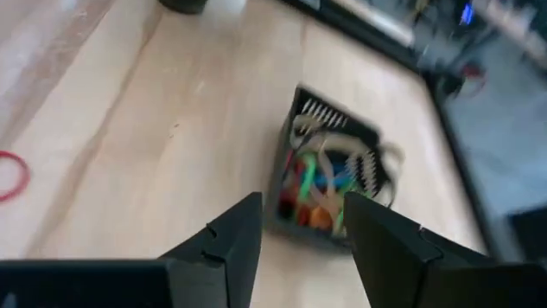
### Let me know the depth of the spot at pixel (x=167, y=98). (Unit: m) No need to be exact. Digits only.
0.27

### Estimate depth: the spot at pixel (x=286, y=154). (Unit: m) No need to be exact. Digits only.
0.24

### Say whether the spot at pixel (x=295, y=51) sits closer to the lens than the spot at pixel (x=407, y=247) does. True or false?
False

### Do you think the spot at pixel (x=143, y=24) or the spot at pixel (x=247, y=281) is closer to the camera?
spot at pixel (x=247, y=281)

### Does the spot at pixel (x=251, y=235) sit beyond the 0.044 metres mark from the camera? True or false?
True

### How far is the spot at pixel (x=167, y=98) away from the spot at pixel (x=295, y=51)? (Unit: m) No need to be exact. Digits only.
0.22

